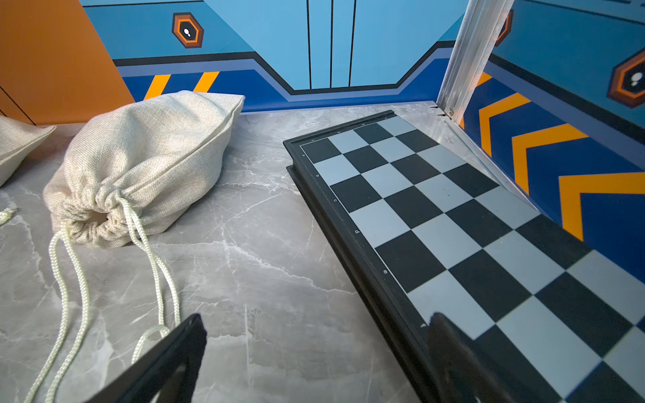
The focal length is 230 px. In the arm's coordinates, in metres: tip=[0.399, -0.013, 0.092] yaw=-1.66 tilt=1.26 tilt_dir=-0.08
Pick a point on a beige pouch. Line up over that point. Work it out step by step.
Beige pouch: pixel (142, 163)
Where the gripper would land: (319, 370)
Error right in the picture ≈ -0.148 m
Error up in the picture ≈ 0.121 m
Picture right, in the arm's axes = (cos(yaw), sin(yaw)) = (cos(-1.66), sin(-1.66)) = (-0.089, -0.996)
Picture up, in the arm's axes = (-sin(yaw), cos(yaw)) = (0.996, -0.089)
Move = error right × picture right + error up × picture up = -0.148 × (-0.089, -0.996) + 0.121 × (0.996, -0.089) = (0.134, 0.137) m
Target = tip + move = (0.399, -0.013) + (0.134, 0.137) = (0.533, 0.124) m
Length of the move = √(0.134² + 0.137²) = 0.192 m
Lined up before the move (within 0.02 m)? 0.192 ≥ 0.02, so no
